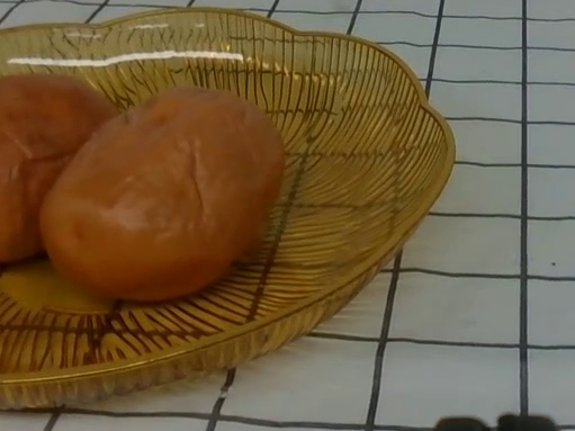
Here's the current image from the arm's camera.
What's the camera's distance to the spot at pixel (288, 217)? A rough figure will do. Use a full sentence. Answer: The distance between the camera and the spot at pixel (288, 217) comes out to 16 inches.
What's the camera's distance to the spot at pixel (9, 47)? A rough figure will do. Use a full sentence. Answer: The distance between the camera and the spot at pixel (9, 47) comes out to 19 inches.
What's the camera's distance to the spot at pixel (477, 90)? A rough figure will do. Use a full sentence. Answer: The distance between the camera and the spot at pixel (477, 90) comes out to 20 inches.
What's the camera's distance to the spot at pixel (411, 212)? A rough figure will do. Use a full sentence. Answer: The distance between the camera and the spot at pixel (411, 212) comes out to 14 inches.
What's the camera's distance to the spot at pixel (254, 265)? A rough figure will do. Use a full sentence. Answer: The distance between the camera and the spot at pixel (254, 265) comes out to 15 inches.
What's the camera's distance to the spot at pixel (406, 57)? A rough figure will do. Use a full sentence. Answer: The distance between the camera and the spot at pixel (406, 57) comes out to 21 inches.
